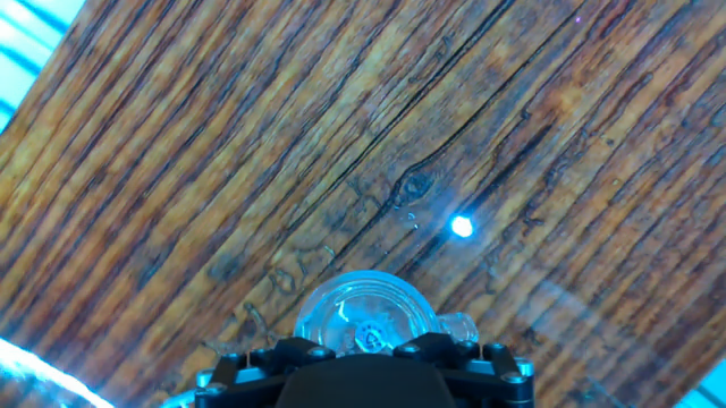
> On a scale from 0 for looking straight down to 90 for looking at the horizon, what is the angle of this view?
about 11°
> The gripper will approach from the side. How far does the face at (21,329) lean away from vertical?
about 90°
